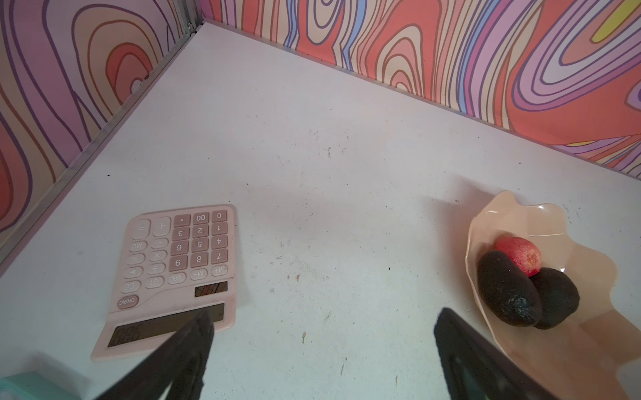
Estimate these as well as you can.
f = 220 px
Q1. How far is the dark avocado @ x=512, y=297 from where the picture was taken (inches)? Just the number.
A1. 11.1

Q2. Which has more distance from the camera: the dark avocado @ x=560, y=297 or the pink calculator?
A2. dark avocado

